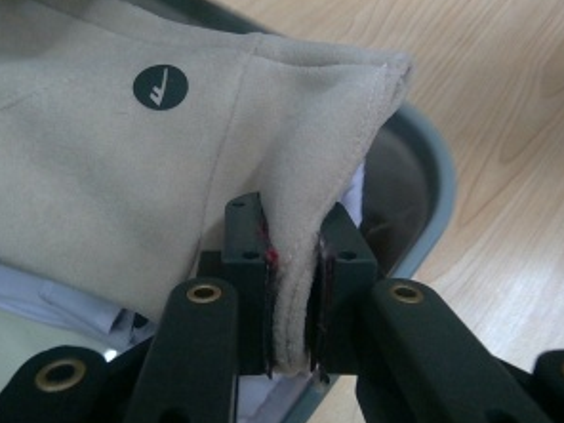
The segment joining the beige cloth at pixel x=27, y=178 and the spot at pixel x=530, y=265 has a length of 8.9 inches.
Looking at the spot at pixel x=521, y=216 and the beige cloth at pixel x=27, y=178, the camera sits closer to the beige cloth at pixel x=27, y=178.
The spot at pixel x=311, y=300 is at a depth of 3.4 inches.
When the spot at pixel x=187, y=8 and the spot at pixel x=502, y=126 are compared by distance to the camera, the closer is the spot at pixel x=187, y=8.
The camera is separated from the spot at pixel x=530, y=265 by 8.5 inches.
